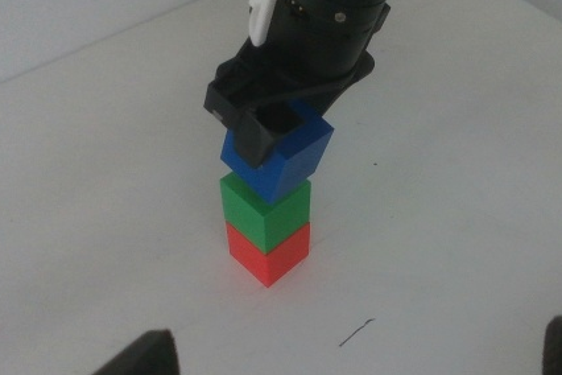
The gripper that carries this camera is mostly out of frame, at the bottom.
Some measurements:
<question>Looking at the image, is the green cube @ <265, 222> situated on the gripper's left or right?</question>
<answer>For the green cube @ <265, 222>, it's left.</answer>
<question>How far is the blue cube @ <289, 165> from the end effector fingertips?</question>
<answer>28.7 cm in a straight line.</answer>
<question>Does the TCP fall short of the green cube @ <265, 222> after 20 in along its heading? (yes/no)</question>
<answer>no</answer>
